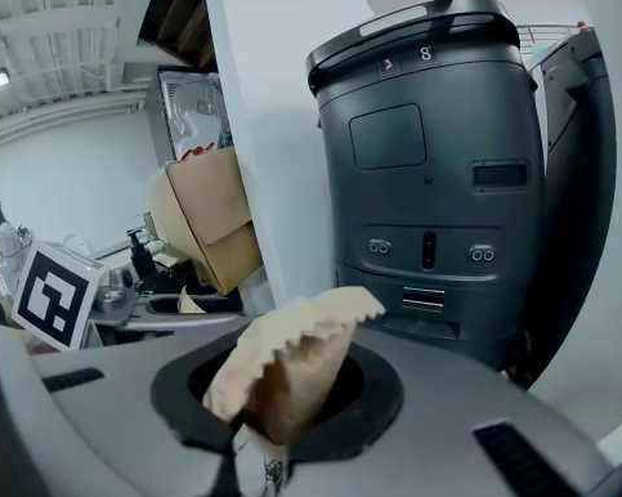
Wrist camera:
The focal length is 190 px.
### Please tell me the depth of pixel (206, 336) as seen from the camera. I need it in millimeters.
74mm

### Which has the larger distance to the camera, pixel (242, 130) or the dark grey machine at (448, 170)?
Pixel (242, 130)

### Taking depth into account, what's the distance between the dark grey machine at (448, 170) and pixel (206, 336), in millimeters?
442mm

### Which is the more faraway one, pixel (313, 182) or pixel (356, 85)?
Pixel (313, 182)

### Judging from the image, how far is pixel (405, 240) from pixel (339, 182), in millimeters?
214mm

